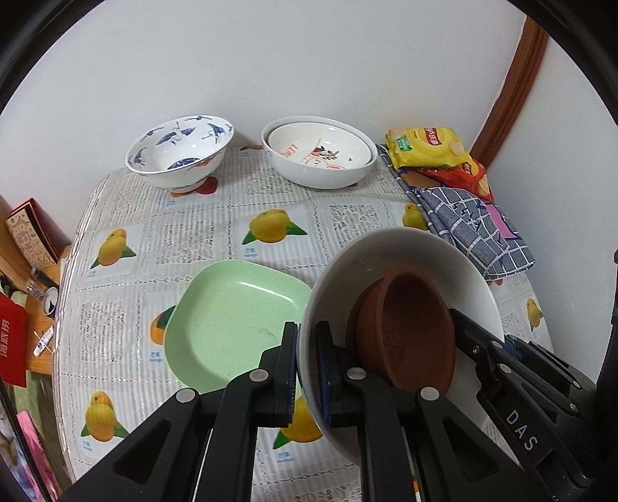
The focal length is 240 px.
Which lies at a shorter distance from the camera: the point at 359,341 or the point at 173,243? point at 359,341
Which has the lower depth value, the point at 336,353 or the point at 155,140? point at 336,353
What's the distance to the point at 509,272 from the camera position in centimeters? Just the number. 33.4
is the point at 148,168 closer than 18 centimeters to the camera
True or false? False.
